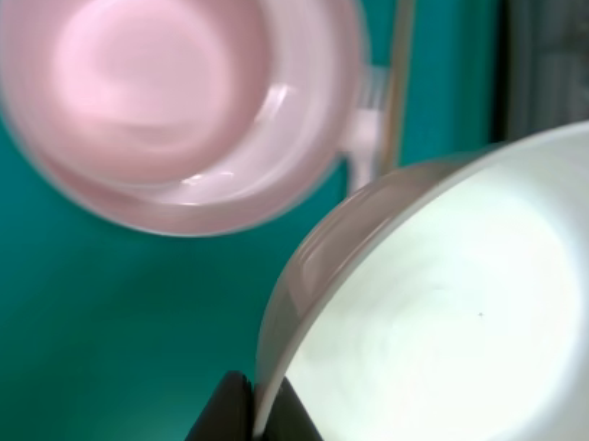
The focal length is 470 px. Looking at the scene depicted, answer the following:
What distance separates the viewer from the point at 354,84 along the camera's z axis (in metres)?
0.267

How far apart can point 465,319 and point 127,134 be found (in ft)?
0.614

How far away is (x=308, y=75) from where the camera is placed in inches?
10.43

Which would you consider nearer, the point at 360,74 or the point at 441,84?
the point at 360,74

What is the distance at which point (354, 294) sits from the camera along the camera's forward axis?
0.379 feet

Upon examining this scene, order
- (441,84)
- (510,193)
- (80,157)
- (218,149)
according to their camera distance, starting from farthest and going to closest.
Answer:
(441,84) → (218,149) → (80,157) → (510,193)

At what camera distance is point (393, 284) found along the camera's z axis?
11.9 cm

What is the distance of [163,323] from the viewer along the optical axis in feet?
0.826

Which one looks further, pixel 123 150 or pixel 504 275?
pixel 123 150

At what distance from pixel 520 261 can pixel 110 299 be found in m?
0.199

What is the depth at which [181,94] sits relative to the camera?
24.6cm

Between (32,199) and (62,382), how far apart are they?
0.099m

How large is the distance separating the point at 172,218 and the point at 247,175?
0.049m

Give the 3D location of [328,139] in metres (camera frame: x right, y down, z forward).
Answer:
(0.018, -0.045, 0.265)

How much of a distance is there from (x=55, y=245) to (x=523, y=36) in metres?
0.277

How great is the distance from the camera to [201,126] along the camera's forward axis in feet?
0.820

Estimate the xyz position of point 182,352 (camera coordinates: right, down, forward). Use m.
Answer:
(-0.062, 0.073, 0.255)

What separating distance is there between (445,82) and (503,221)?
19.7cm

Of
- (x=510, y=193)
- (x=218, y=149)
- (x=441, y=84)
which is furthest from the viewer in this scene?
(x=441, y=84)

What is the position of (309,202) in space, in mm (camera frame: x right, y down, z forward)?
(8, -10, 271)

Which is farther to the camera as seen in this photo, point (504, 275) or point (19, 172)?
point (19, 172)

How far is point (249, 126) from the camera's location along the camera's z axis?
257 mm

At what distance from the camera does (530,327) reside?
130 millimetres
